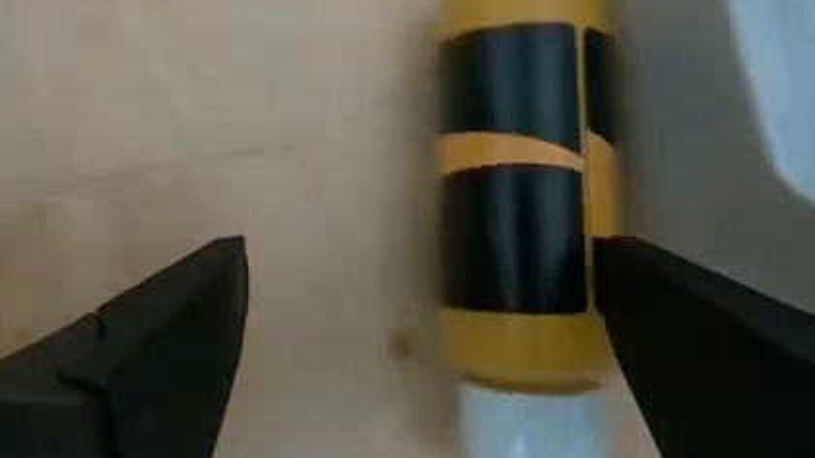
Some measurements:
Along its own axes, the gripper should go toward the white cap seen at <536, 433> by 2.0 centimetres right and 2.7 centimetres down.
